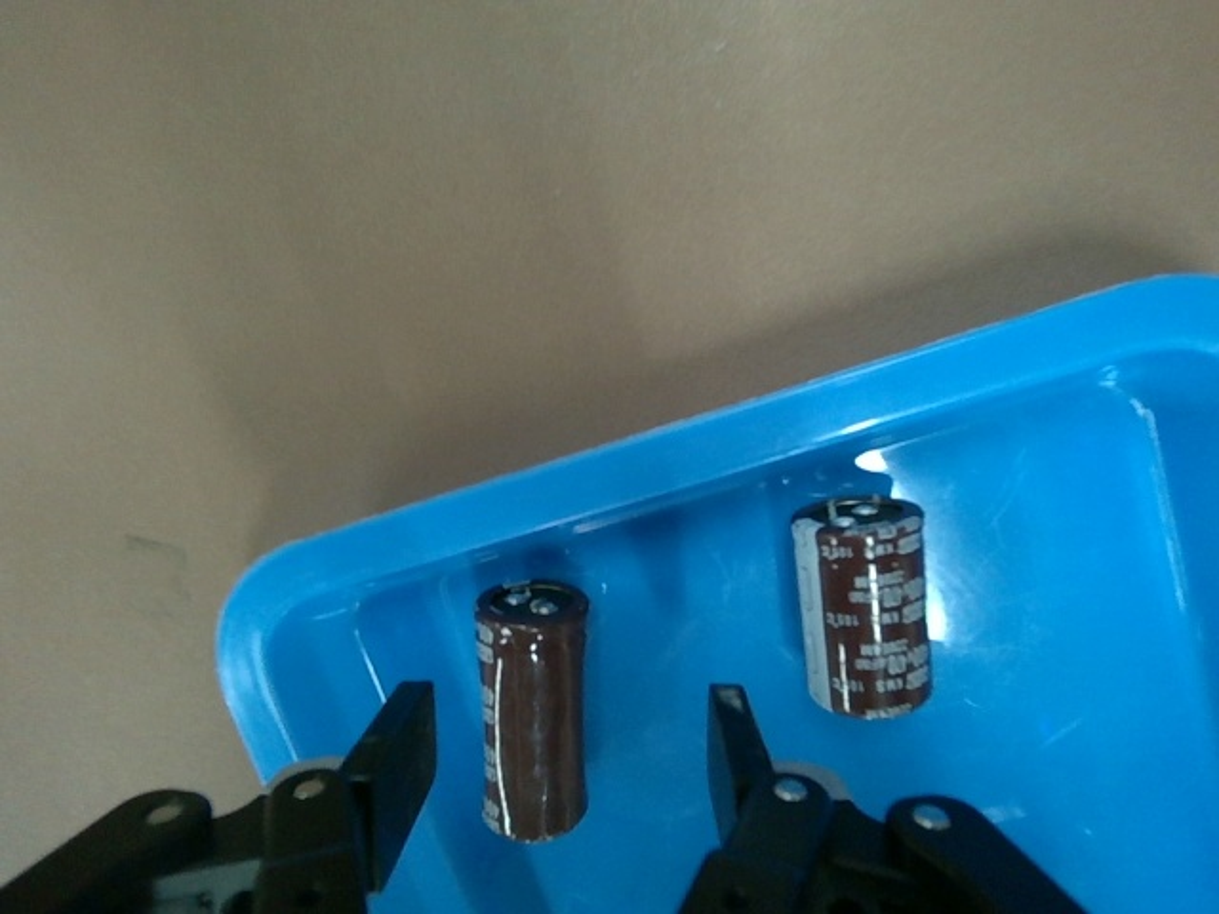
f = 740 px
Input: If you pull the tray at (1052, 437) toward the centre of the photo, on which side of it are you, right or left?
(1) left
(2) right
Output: 1
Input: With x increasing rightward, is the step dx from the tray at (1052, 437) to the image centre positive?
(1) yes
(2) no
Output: 2
